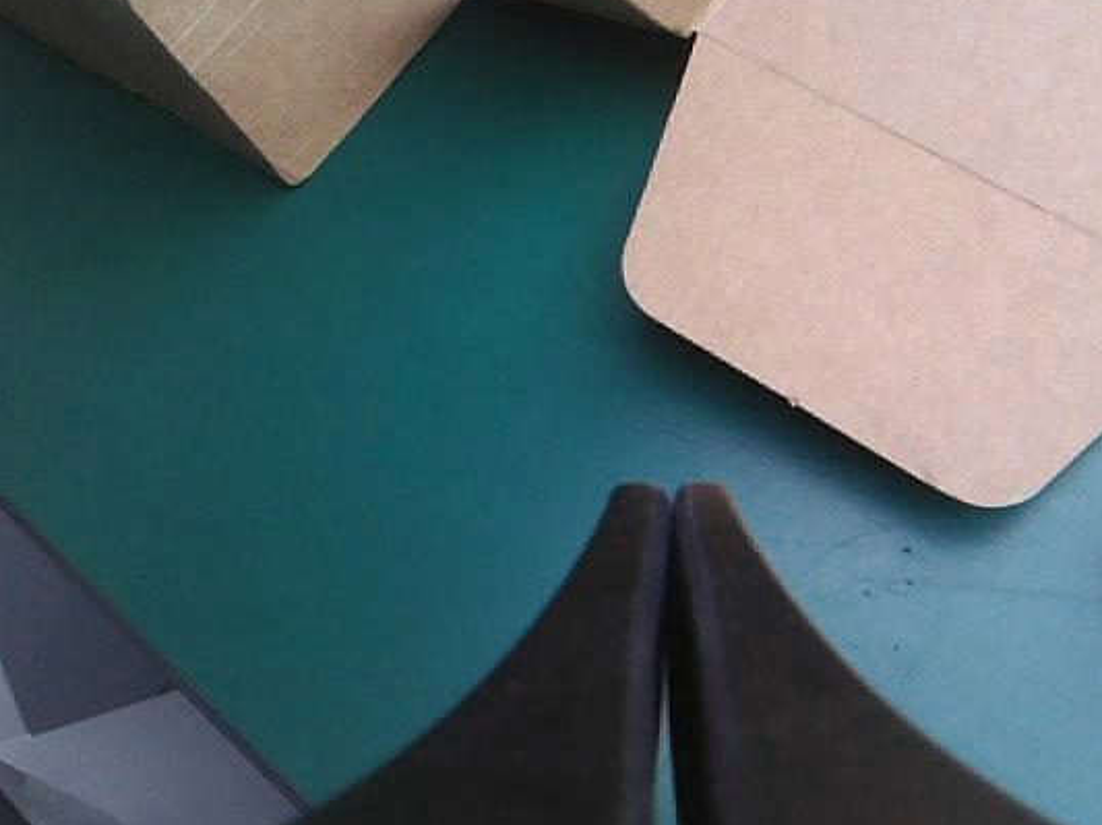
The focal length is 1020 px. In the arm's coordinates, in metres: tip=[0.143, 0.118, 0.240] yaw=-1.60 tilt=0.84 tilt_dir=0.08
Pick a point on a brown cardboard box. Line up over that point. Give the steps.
Brown cardboard box: at (249, 1)
Spot straight below the gripper: (729, 695)
Gap right in the picture ~ -0.173 m
Gap up in the picture ~ 0.239 m
Picture right, in the arm's axes = (cos(yaw), sin(yaw)) = (cos(-1.60), sin(-1.60)) = (-0.029, -1.000)
Picture up, in the arm's axes = (-sin(yaw), cos(yaw)) = (1.000, -0.029)
Move = gap right * picture right + gap up * picture up = -0.173 * (-0.029, -1.000) + 0.239 * (1.000, -0.029) = (0.244, 0.166) m
Target = tip + move = (0.143, 0.118) + (0.244, 0.166) = (0.387, 0.284) m
Distance to move = sqrt(0.244**2 + 0.166**2) = 0.295 m
Lined up before the move (within 0.02 m)? 0.295 >= 0.02, so no
